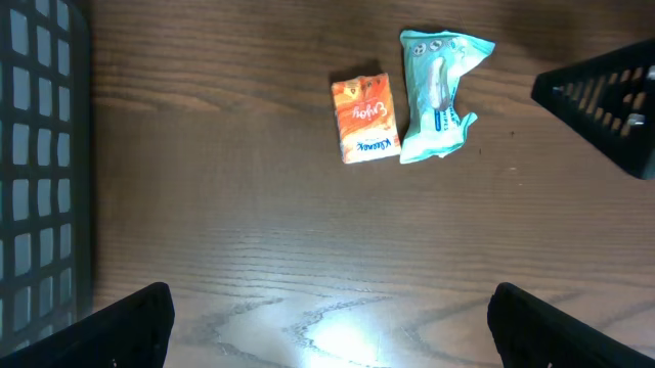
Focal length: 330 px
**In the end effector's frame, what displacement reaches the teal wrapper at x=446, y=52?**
right 100 mm; up 49 mm; forward 234 mm

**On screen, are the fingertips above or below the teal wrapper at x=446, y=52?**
below

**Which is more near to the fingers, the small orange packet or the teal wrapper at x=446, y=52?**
small orange packet

